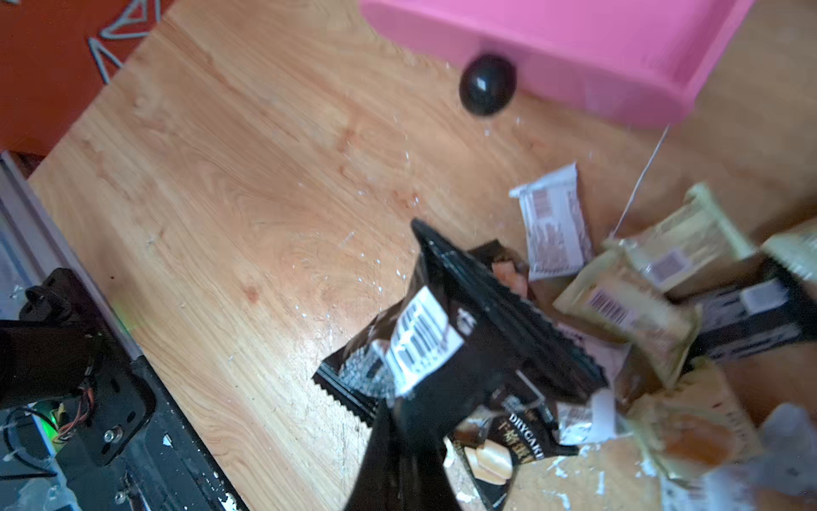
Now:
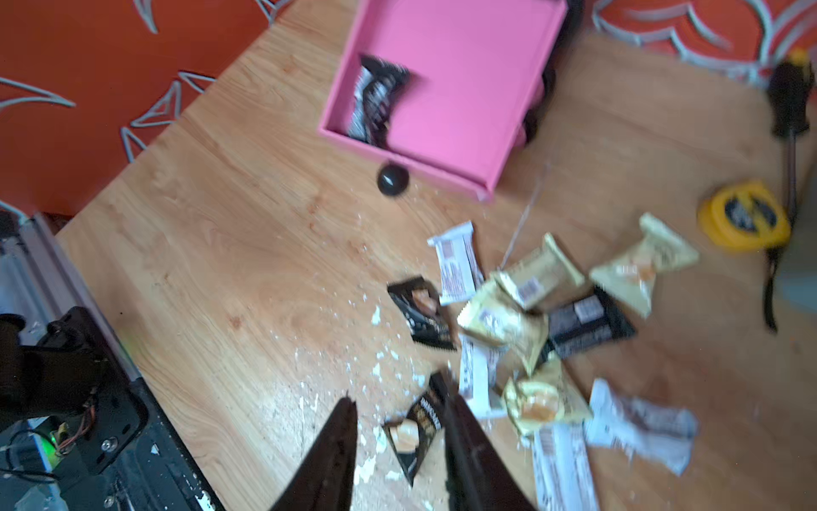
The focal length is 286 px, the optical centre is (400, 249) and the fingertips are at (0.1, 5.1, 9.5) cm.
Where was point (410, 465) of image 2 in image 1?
[497, 500]
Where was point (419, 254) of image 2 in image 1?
[494, 210]
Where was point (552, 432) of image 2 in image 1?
[708, 473]
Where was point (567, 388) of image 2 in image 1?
[735, 413]
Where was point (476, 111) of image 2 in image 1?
out of view
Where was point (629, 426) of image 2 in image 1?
out of view
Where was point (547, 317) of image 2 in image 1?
[700, 307]
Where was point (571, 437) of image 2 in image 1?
[731, 477]
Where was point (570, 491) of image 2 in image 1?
out of view
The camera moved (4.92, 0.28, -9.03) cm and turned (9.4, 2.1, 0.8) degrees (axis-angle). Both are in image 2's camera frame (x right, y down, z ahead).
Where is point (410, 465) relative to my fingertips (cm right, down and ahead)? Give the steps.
In image 1: (497, 500)
Lens distortion: small
With the camera's turn undone = (497, 500) rotated by (-9.4, -2.1, -0.8) degrees = (506, 592)
Disparity in y = 592 − 465 = 127 px
Pixels from centre = 592 − 249 = 343 px
Depth = (focal length × move down − pixels from centre × move ahead) / disparity = (286 × 0.28 − 343 × (-9.03)) / 127 = (80.08 − (-3097.29)) / 127 = 3177.37 / 127 = 25.0 cm
Right of the camera ≈ 0.9 cm
Down from the camera ≈ 17.6 cm
From the fingertips = (right, down, depth) − fingertips = (0.9, 17.6, 25.0) − (0.1, 5.1, 9.5) = (0.8, 12.5, 15.5) cm
Between the fingers? no
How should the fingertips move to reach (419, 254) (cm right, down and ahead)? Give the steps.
In image 1: (494, 210)
Lens distortion: small
With the camera's turn undone = (494, 210) rotated by (-9.4, -2.1, -0.8) degrees = (481, 256)
Disparity in x = 481 − 419 = 62 px
Pixels from centre = 481 − 400 = 81 px
Depth = (focal length × move right − pixels from centre × move ahead) / disparity = (286 × 4.92 − 81 × (-9.03)) / 62 = (1407.12 − (-731.43)) / 62 = 2138.55 / 62 = 34.5 cm
Right of the camera = (x − centre x) × depth / focal length = (419 − 400) × 34.5 / 286 = 2.3 cm
Down from the camera = (y − centre y) × depth / focal length = (254 − 249) × 34.5 / 286 = 0.6 cm
From the fingertips = (right, down, depth) − fingertips = (2.3, 0.6, 34.5) − (0.1, 5.1, 9.5) = (2.2, -4.5, 25.0) cm
Between the fingers? no
